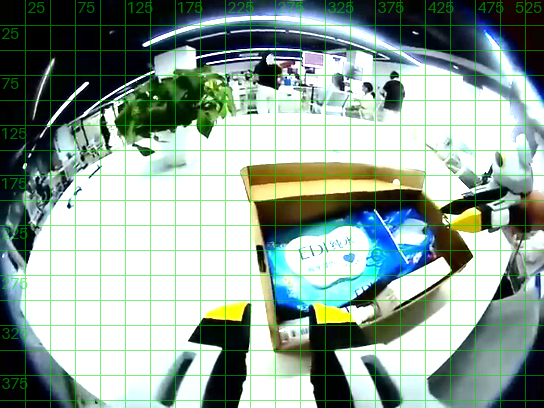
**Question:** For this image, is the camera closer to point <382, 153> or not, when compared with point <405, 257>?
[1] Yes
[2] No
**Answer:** [2]

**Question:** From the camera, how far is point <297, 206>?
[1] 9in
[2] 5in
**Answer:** [1]

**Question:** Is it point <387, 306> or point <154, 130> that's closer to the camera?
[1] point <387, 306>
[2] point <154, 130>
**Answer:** [1]

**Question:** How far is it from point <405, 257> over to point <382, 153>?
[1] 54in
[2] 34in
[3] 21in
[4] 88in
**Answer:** [3]

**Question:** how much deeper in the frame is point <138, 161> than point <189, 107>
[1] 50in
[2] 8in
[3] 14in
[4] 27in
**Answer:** [2]

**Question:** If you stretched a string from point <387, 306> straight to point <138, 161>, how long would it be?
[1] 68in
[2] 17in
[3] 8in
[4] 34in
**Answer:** [4]

